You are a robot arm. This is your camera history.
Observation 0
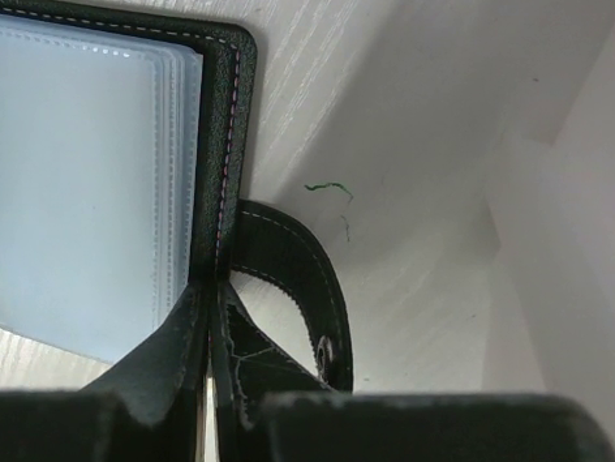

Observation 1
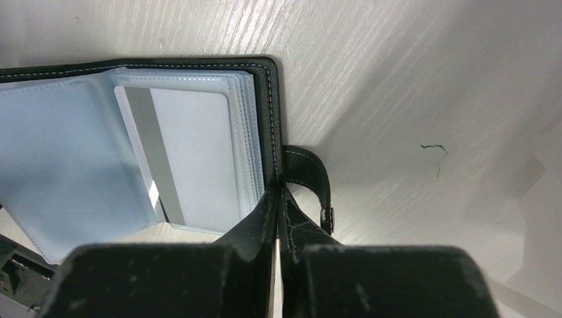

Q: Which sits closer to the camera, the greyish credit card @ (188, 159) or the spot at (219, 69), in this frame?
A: It looks like the spot at (219, 69) is nearer.
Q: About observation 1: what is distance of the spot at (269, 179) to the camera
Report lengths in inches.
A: Around 5.6 inches.
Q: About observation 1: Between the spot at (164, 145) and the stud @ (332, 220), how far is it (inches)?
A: About 3.7 inches.
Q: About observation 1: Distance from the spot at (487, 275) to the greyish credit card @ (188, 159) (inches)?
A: Roughly 6.5 inches.
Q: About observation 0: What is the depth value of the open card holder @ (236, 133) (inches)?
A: I'd estimate 4.9 inches.
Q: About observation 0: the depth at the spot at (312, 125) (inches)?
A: The spot at (312, 125) sits about 4.8 inches away.
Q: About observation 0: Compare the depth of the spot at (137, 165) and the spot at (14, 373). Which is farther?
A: The more distant is the spot at (14, 373).
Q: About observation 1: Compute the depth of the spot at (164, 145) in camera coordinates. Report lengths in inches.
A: Roughly 5.6 inches.
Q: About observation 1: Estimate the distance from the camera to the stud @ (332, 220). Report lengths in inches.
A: Its depth is about 6.0 inches.
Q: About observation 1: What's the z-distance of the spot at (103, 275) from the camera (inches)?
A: Its depth is about 1.3 inches.
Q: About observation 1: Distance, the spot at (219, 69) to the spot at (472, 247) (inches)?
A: Looks like 5.8 inches.
